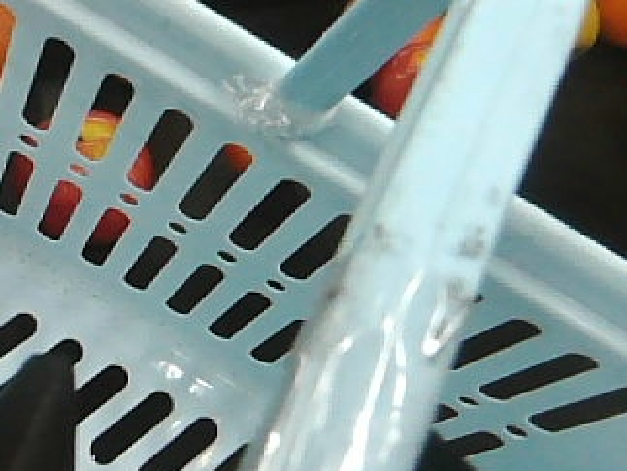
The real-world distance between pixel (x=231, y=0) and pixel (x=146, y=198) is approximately 63.6 centimetres.
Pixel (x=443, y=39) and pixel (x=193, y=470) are 24.5 centimetres apart.
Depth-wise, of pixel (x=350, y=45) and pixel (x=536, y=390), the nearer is pixel (x=350, y=45).
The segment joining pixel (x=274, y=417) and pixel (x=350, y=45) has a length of 10.7 centimetres.
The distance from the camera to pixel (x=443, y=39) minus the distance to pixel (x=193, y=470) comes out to -21.6 centimetres.
